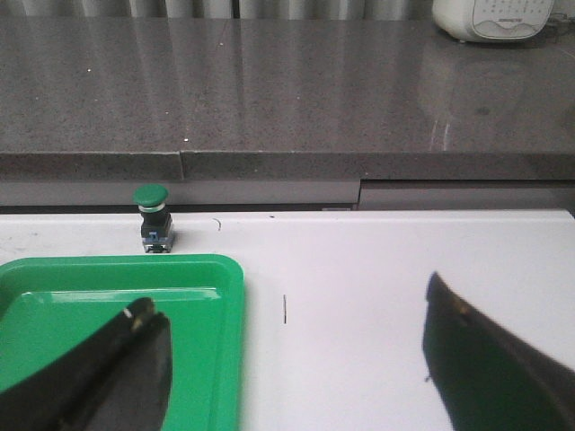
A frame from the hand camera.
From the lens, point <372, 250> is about fifty-three centimetres away.
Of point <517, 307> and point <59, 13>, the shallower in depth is point <517, 307>.
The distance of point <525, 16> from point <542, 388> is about ninety-five centimetres.
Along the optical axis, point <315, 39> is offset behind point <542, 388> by eighty-five centimetres.
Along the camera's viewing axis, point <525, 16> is eighty-four centimetres out.
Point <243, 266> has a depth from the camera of fifty-one centimetres.
